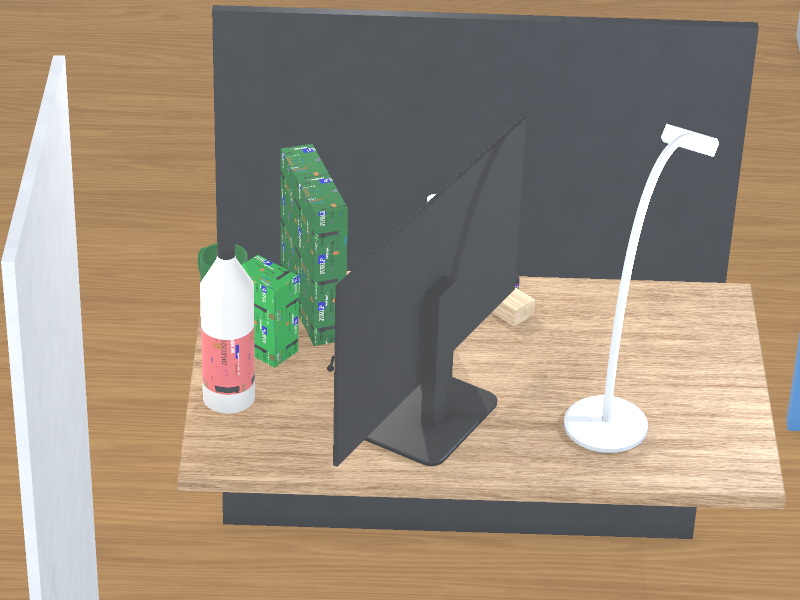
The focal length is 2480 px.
distance camera to the bottle at pixel (x=227, y=334) (m) = 4.1
the spot at (x=784, y=533)/the box at pixel (x=274, y=310) closer to camera = box at pixel (x=274, y=310)
the block at pixel (x=516, y=307) distance from lens (m) = 4.4
the monitor at pixel (x=427, y=313) observed depth (m) = 4.0
the spot at (x=426, y=328) distance from viewpoint (m) = 4.0
depth to the spot at (x=65, y=587) (m) = 4.5
straight-line distance the box at pixel (x=274, y=310) to the spot at (x=426, y=328) (m) = 0.3
the spot at (x=598, y=27) observed depth (m) = 4.6
